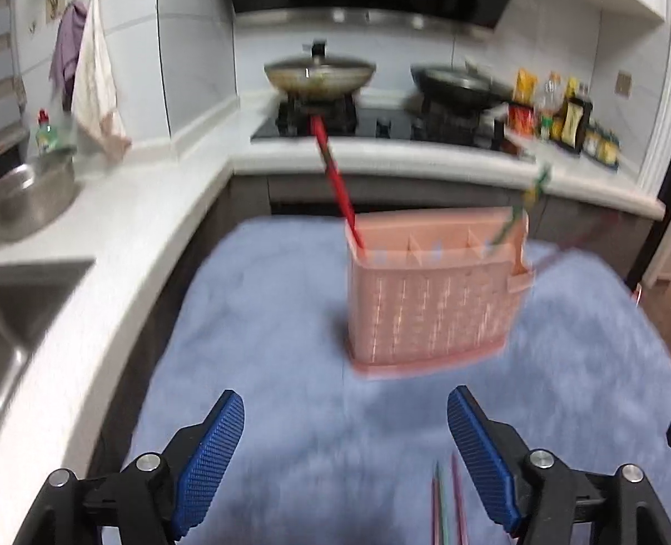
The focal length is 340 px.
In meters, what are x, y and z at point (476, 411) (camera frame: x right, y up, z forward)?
(0.043, -0.041, 0.091)

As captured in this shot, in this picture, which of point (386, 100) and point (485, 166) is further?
point (386, 100)

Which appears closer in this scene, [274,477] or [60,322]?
[274,477]

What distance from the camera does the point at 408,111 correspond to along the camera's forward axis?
1105 mm

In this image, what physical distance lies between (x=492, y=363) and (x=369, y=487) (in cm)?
19.4

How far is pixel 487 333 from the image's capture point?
333 millimetres

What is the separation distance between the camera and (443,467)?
0.832 feet

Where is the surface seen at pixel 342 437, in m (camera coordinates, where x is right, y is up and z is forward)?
(0.006, -0.148, 0.282)

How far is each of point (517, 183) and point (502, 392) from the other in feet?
2.02

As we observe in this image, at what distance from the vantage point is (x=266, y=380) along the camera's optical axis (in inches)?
13.08

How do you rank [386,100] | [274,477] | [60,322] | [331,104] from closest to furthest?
[274,477], [60,322], [331,104], [386,100]

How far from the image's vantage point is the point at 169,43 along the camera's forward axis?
0.58m

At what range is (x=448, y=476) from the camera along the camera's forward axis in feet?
0.81

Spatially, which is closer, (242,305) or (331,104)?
(242,305)

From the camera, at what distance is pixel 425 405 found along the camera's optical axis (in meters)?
0.31

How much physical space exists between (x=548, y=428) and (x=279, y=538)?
0.897 ft

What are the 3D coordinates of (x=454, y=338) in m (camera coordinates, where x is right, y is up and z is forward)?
(0.119, -0.065, 0.323)

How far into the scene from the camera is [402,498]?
23.4 cm

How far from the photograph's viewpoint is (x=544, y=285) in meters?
0.45

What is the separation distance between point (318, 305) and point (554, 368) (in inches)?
11.76

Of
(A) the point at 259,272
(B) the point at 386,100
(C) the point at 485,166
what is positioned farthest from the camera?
(B) the point at 386,100

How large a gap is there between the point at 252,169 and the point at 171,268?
0.36 m

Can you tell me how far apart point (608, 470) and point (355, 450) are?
27.0 cm
